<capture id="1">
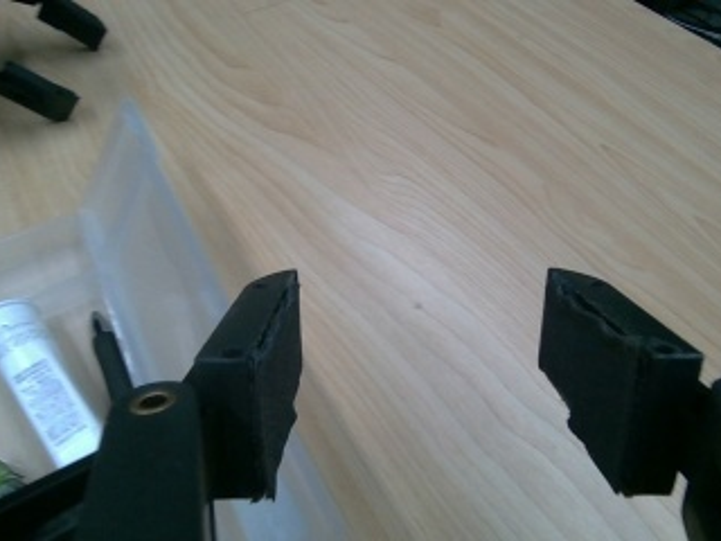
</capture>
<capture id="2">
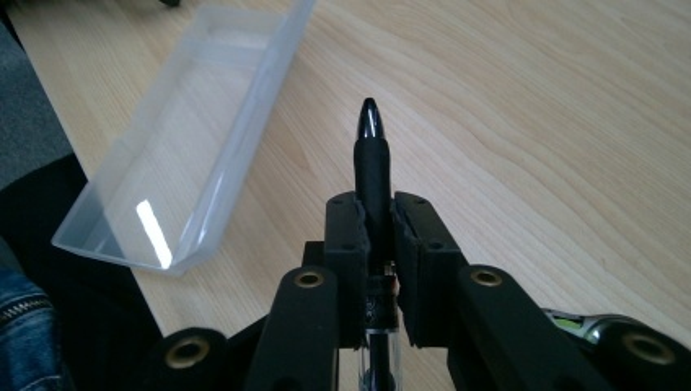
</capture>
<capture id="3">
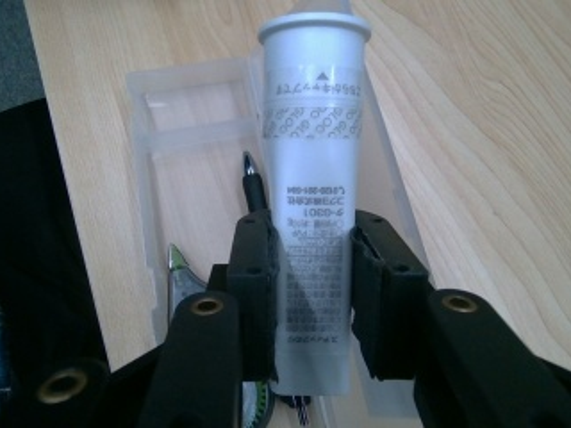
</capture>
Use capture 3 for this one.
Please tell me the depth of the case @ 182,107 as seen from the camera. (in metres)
0.241
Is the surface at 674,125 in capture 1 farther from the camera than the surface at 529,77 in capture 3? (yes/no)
Yes
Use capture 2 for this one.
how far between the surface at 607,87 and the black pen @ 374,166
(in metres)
0.261
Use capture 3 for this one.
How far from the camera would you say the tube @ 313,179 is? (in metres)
0.087
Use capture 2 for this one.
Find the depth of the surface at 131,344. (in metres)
0.263
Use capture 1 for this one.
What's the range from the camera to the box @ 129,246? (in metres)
0.271
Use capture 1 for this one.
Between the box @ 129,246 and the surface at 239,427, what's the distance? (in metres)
0.229
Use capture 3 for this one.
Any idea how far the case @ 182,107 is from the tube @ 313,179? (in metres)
0.179
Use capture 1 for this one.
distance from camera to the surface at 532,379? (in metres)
0.232
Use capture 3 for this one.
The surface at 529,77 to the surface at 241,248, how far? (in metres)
0.272
